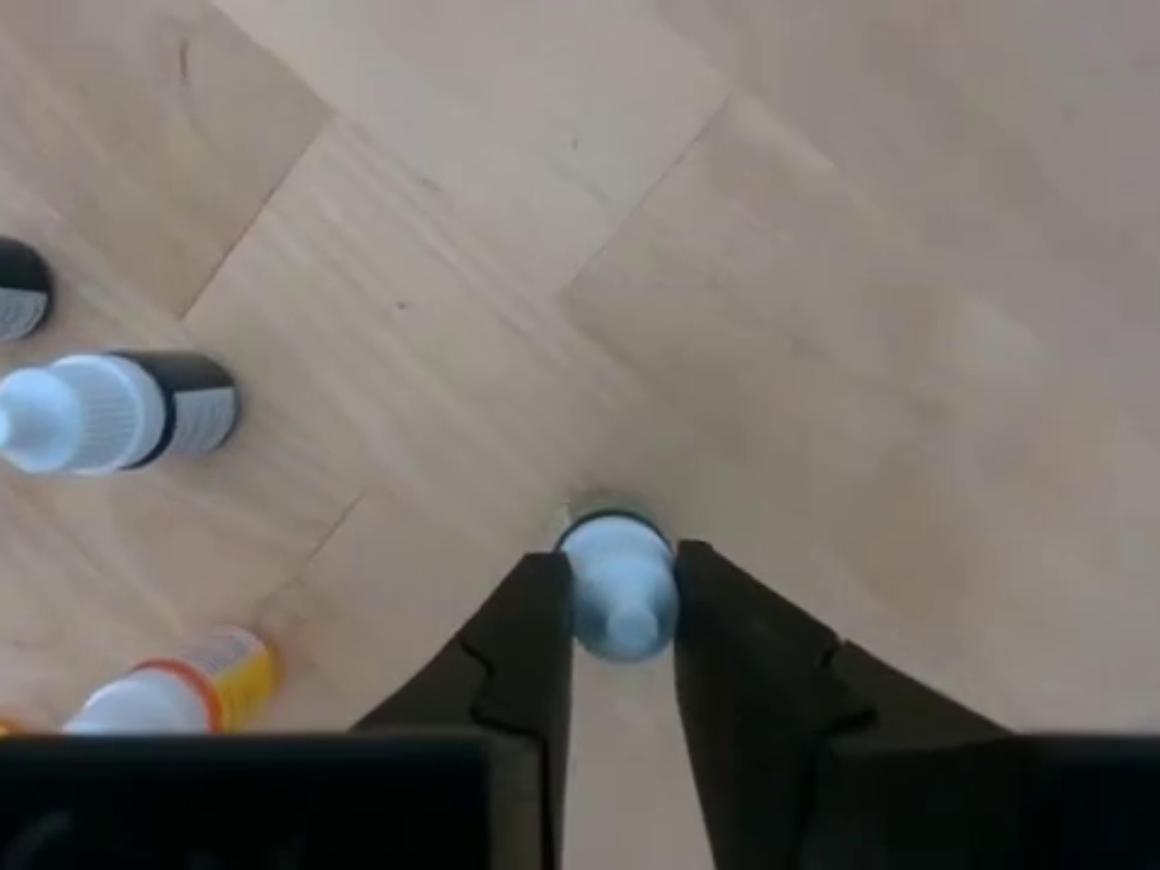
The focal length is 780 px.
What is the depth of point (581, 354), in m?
0.136
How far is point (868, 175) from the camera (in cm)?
12.7
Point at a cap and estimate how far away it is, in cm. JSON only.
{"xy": [68, 419], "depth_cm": 10.4}
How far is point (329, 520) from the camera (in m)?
0.144
